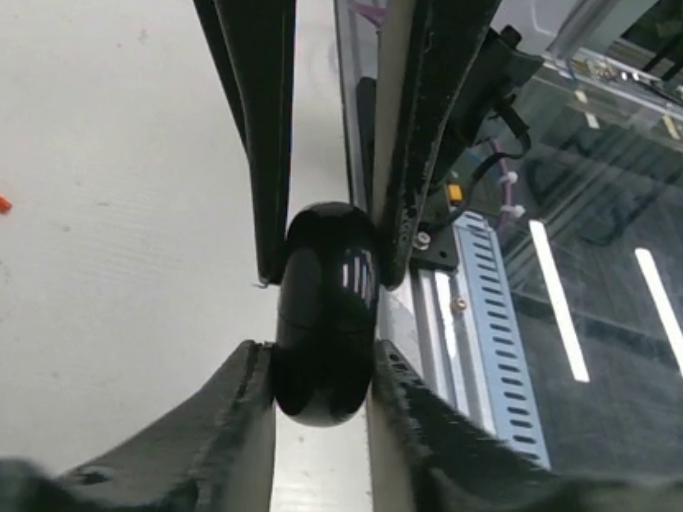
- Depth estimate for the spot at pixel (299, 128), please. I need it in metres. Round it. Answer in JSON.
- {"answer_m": 0.51}
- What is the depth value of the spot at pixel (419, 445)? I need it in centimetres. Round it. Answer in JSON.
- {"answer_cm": 8}
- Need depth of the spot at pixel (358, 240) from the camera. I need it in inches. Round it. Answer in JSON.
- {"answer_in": 5}
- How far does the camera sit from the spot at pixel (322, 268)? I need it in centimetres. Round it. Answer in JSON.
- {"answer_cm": 13}
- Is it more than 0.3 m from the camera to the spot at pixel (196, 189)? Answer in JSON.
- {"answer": true}
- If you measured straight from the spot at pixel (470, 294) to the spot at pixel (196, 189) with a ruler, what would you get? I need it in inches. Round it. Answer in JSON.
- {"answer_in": 8}
